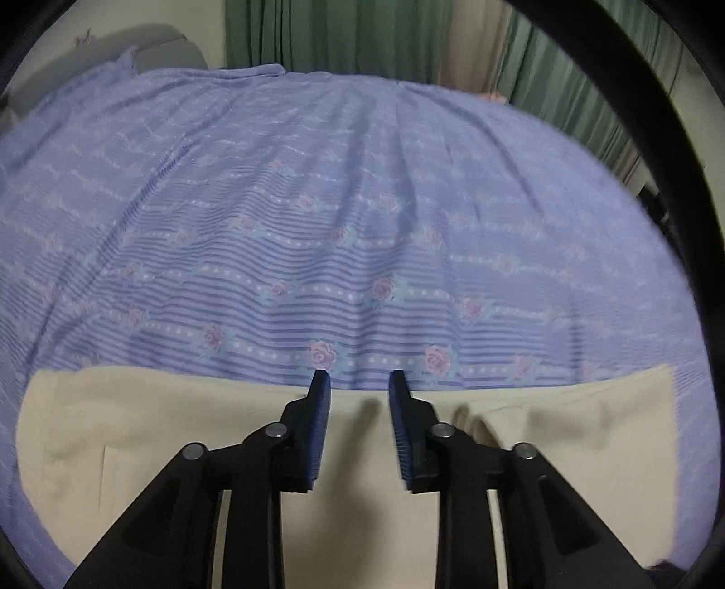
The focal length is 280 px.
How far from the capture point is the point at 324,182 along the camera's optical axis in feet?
0.914

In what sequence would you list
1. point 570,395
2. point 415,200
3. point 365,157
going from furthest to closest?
point 365,157 > point 415,200 > point 570,395

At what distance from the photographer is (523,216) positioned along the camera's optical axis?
0.288m

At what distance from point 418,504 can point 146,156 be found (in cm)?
50.9

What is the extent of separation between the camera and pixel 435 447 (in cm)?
7.1

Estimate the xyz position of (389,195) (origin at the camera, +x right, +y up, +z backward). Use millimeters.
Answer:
(32, 115, -271)

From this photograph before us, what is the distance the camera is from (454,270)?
22.7cm

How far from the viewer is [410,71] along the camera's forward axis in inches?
50.45

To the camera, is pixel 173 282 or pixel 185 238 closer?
pixel 173 282

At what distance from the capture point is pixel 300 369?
0.179 meters

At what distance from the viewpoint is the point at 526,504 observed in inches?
1.86

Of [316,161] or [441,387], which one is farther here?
[316,161]

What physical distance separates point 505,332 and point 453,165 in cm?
25.1

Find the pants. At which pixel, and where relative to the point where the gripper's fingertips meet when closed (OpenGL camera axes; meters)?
(158, 430), offset (-0.116, -0.037, 0.010)

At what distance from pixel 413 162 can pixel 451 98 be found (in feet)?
1.898

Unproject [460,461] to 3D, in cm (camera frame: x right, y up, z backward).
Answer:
(2.7, -4.0, -6.1)

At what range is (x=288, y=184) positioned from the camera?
0.273 m

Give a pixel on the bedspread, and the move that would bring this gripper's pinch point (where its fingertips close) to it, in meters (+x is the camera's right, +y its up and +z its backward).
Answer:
(316,204), offset (-0.040, 0.135, -0.126)

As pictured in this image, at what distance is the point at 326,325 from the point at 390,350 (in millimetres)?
47
